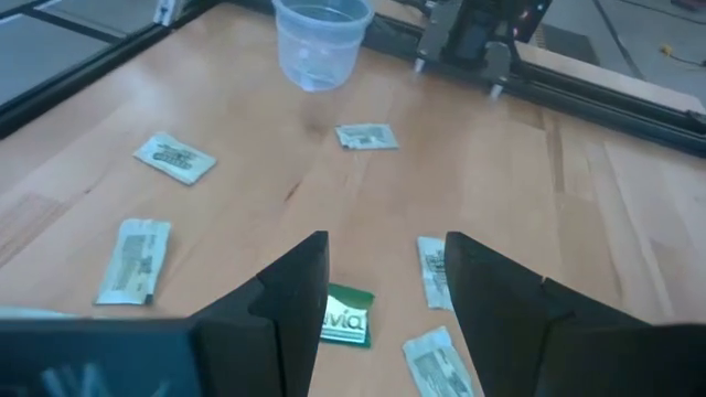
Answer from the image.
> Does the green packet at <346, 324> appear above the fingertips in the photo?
no
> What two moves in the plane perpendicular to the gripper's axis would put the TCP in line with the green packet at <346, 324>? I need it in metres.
left 0.014 m, down 0.105 m
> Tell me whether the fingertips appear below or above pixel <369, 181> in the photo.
below
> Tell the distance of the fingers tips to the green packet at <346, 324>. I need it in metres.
~0.142 m
